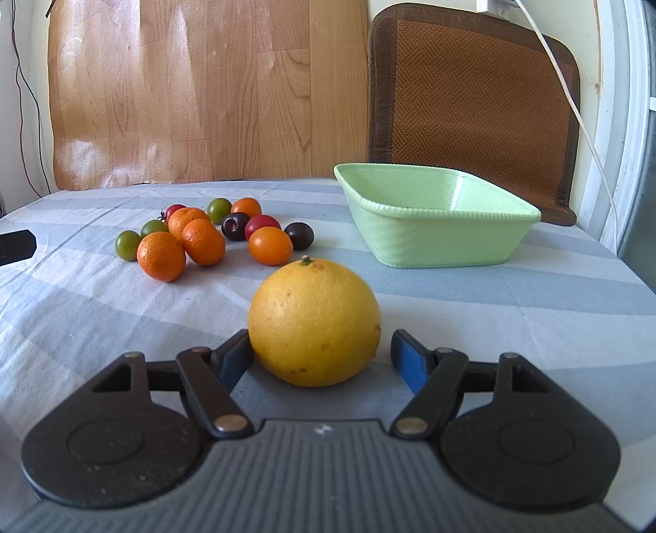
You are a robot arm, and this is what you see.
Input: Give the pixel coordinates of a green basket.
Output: [435, 242]
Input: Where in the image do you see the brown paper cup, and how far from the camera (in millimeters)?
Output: This image doesn't seem to have a brown paper cup in it.
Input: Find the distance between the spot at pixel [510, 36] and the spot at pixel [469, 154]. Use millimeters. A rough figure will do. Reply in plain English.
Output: They're about 221 mm apart.
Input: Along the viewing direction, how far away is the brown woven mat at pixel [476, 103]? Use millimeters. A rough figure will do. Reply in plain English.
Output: 379 mm or so.
